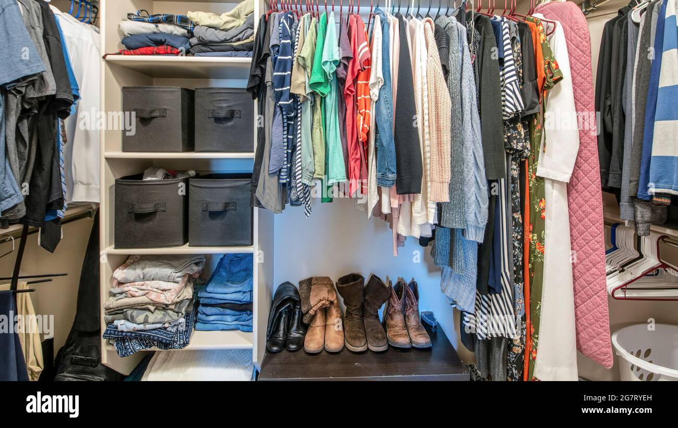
what length is the pair of boots @ (363,312)
Answer in feet.
1.0 feet.
Along whichever side is longest, how long is the brown suede boot @ (372,314)? Answer in feet.
1.0 feet.
Looking at the dark fabric storage bin @ (219,210), how wide is it? Answer in feet.
0.8 feet.
